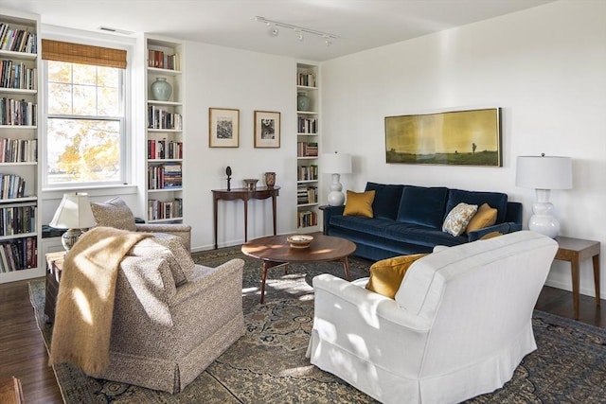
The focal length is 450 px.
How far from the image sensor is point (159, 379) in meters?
2.43

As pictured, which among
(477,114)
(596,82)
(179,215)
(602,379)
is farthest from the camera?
(179,215)

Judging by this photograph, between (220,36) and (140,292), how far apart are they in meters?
3.83

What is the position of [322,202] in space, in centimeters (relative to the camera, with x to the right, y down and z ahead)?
(30, 0, 701)

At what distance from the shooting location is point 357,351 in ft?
7.90

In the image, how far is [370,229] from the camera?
4957mm

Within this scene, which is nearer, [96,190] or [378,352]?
[378,352]

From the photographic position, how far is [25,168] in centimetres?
469

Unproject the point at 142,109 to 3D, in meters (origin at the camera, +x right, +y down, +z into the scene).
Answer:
(-1.87, -1.08, 5.28)

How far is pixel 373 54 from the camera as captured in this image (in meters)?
5.97

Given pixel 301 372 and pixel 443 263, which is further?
pixel 301 372

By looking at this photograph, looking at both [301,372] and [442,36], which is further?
[442,36]

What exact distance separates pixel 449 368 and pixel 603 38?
3254 millimetres

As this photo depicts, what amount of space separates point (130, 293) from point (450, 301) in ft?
5.29

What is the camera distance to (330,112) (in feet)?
22.1

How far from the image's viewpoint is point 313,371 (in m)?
2.64

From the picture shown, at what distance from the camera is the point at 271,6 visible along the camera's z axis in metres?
4.19

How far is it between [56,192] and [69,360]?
3.05 meters

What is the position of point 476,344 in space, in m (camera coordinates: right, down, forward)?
(0.89, 0.74, 2.33)

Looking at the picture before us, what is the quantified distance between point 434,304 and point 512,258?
575 mm

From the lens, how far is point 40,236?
4566 mm

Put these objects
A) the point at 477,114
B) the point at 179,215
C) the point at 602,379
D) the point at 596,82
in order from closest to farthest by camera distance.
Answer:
the point at 602,379, the point at 596,82, the point at 477,114, the point at 179,215

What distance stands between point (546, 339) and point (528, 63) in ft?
8.63
